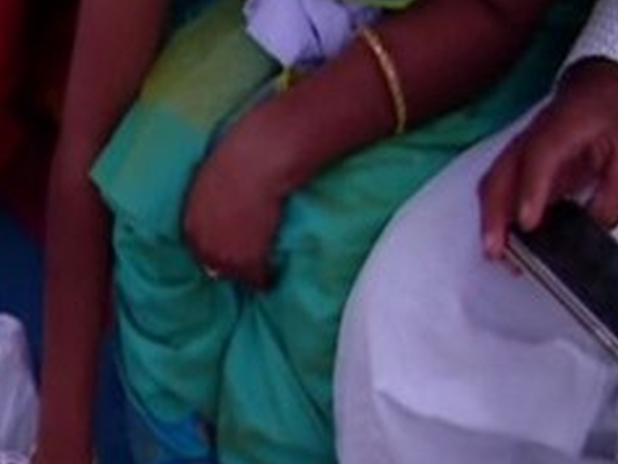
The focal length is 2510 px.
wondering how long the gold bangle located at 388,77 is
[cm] Maybe 6.4 cm.
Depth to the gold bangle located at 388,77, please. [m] The camera is 1.465 m from the gold bangle located at 388,77.
